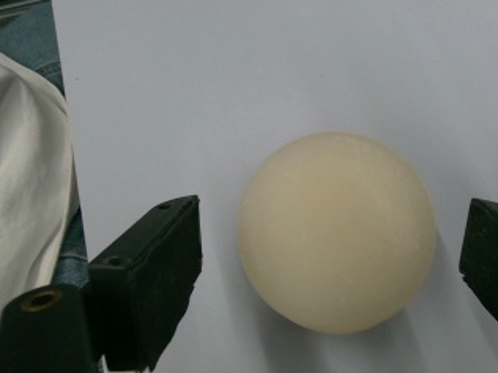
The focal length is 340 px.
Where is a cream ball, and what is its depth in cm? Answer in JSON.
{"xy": [338, 228], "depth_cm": 10.8}
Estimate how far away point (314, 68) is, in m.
0.166
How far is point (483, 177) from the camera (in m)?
0.146
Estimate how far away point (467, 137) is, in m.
0.152
